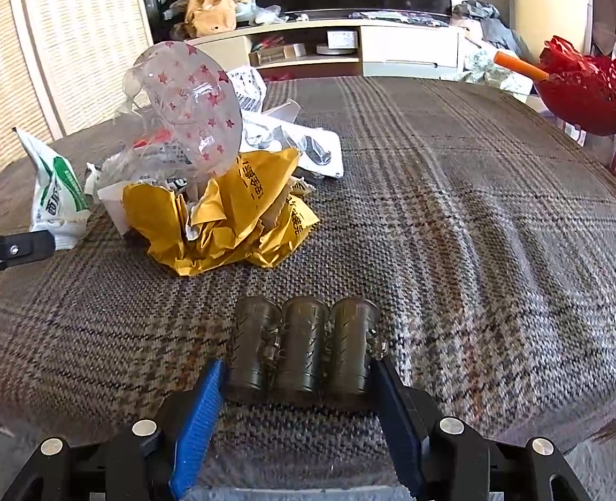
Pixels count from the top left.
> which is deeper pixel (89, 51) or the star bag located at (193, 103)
My answer is pixel (89, 51).
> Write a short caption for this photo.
Gripper at three dark cylinders near crumpled wrappers
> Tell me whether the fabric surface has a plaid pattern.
Yes, it is plaid.
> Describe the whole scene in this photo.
A gripper with two blue-lined fingers reaches over a plaid, woven fabric surface, with three dark cylinders side by side between its fingers. Behind them is a pile of crumpled packaging, including gold wrappers and clear plastic printed with stars. A light-coloured cabinet with shelves stands in the background, and something red and shiny with an orange stick-like part is at the right.
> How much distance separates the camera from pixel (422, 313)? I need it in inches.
Looks like 5.5 inches.
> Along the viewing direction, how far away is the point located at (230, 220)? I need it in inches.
Its depth is about 5.9 inches.
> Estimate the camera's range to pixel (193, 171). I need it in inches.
It's roughly 5.7 inches from the lens.
